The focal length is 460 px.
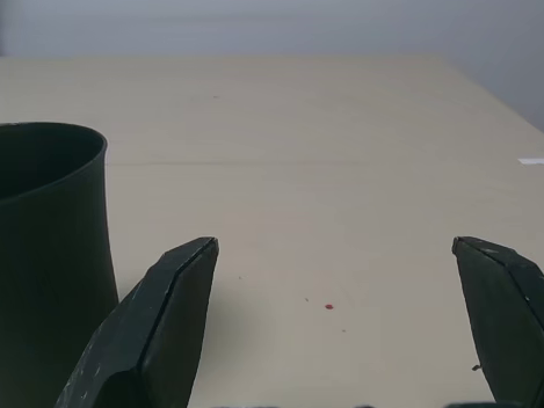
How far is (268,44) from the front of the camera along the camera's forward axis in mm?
1256

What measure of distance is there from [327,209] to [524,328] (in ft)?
0.90

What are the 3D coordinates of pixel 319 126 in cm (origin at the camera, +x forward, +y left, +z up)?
(54.0, -5.6, 9.1)

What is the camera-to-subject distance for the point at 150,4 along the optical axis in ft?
4.03

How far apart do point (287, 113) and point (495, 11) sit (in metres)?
0.90

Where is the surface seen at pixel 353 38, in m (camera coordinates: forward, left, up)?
(1.234, -0.219, 0.444)

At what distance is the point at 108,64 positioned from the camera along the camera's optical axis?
931mm

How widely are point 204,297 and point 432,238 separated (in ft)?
0.78

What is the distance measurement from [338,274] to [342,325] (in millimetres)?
45

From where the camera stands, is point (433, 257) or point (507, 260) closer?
point (507, 260)

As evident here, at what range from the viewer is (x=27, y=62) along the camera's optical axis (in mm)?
977

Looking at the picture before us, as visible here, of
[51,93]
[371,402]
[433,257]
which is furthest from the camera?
[51,93]

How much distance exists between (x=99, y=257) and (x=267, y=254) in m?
0.15

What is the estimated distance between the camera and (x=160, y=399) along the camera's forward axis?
8.3 centimetres

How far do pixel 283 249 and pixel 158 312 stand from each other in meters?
0.22

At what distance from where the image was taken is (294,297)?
0.855ft

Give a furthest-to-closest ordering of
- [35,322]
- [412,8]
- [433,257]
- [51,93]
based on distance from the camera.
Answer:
1. [412,8]
2. [51,93]
3. [433,257]
4. [35,322]

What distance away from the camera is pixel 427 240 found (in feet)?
1.02

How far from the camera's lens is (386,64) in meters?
0.88

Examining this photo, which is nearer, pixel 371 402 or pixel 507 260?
pixel 507 260

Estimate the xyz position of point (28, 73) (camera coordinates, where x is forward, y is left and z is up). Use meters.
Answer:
(0.859, 0.447, 0.240)

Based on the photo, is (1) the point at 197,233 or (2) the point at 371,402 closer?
(2) the point at 371,402

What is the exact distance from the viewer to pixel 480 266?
0.10 metres
